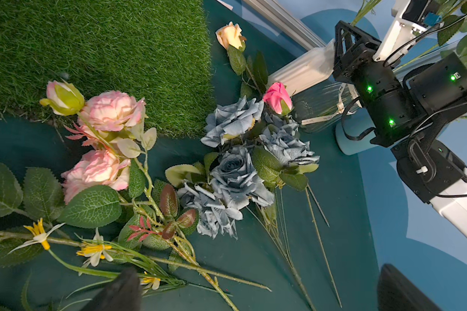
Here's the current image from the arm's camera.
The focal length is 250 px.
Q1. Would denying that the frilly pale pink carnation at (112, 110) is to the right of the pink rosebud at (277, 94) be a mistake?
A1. No.

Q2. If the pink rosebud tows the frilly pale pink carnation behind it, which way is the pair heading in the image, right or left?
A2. Right.

